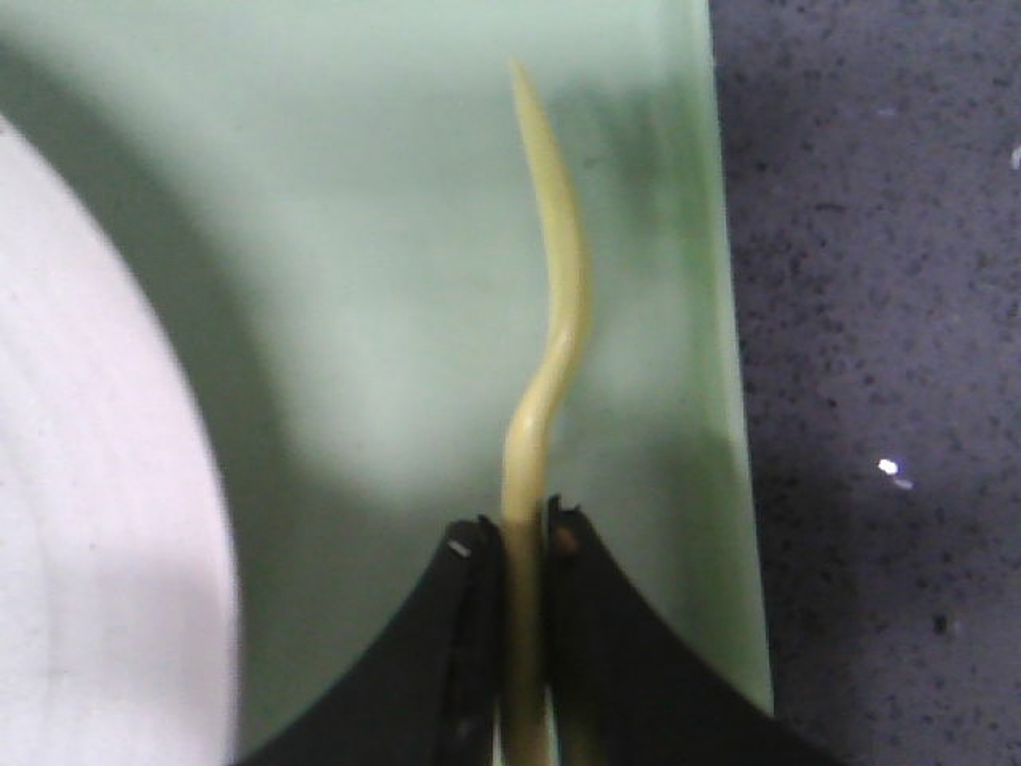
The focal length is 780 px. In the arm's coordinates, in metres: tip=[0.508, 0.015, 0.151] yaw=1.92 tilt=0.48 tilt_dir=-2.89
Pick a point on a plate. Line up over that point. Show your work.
Plate: at (118, 599)
Going straight down, the gripper lands at: (525, 580)
Error right in the image ≈ -0.069 m
Error up in the image ≈ -0.005 m
Image right, in the arm's axes = (cos(yaw), sin(yaw)) = (cos(1.92), sin(1.92)) = (-0.342, 0.940)
Image up, in the arm's axes = (-sin(yaw), cos(yaw)) = (-0.940, -0.342)
Move = error right × image right + error up × image up = -0.069 × (-0.342, 0.940) + (-0.005) × (-0.940, -0.342) = (0.028, -0.063) m
Target = tip + move = (0.508, 0.015) + (0.028, -0.063) = (0.536, -0.048) m
Distance to move = √(0.028² + (-0.063)²) = 0.069 m
Lined up before the move (within 0.02 m)? 0.069 ≥ 0.02, so no
